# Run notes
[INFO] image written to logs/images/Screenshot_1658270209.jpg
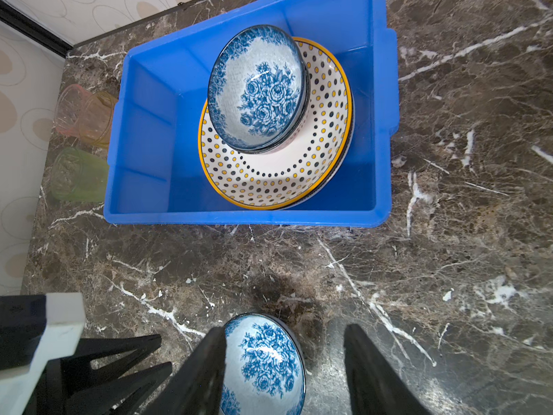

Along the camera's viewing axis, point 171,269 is 397 millimeters out.
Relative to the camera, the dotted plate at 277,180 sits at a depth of 295 millimeters.
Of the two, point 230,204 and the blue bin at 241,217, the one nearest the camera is the blue bin at 241,217.
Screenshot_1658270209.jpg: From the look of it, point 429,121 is 266 millimeters from the camera.
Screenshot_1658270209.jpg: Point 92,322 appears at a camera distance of 459 millimeters.
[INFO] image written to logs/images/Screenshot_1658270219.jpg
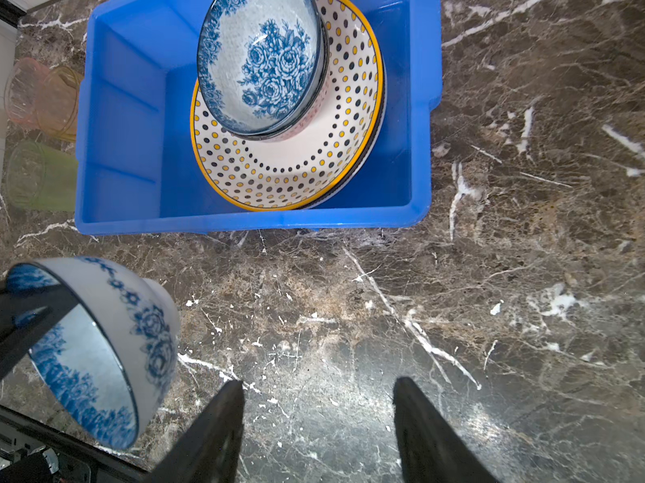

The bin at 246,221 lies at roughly 217 millimeters from the camera.
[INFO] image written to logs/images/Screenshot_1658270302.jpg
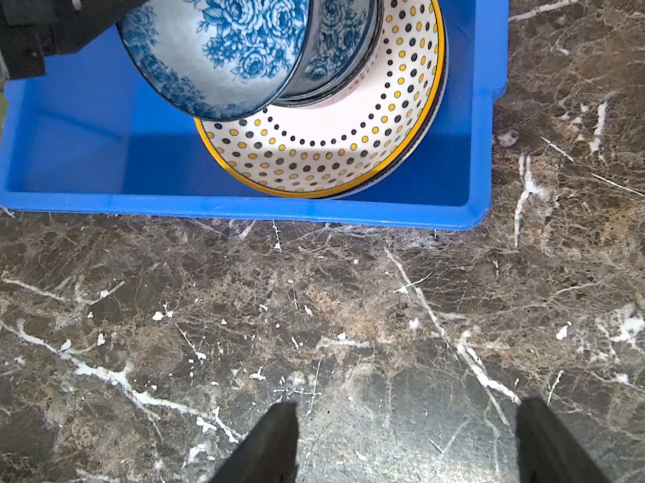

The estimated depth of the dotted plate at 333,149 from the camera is 309 millimeters.
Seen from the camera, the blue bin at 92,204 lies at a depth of 310 millimeters.
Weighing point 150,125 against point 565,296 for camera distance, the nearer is point 565,296.
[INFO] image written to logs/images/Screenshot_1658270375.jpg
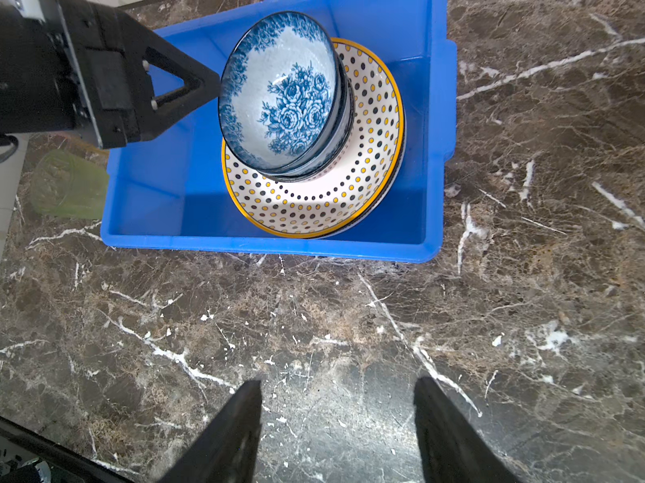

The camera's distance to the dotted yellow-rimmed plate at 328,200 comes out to 294 millimeters.
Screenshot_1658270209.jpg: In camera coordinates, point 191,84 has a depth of 404 millimeters.
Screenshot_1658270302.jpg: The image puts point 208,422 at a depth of 380 millimeters.
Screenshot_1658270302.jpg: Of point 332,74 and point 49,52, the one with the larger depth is point 332,74.
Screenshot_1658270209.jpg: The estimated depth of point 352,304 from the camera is 277 millimeters.
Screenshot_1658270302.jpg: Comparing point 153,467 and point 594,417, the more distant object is point 153,467.
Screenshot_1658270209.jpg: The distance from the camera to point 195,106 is 413 millimeters.
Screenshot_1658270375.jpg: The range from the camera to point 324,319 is 318 millimeters.
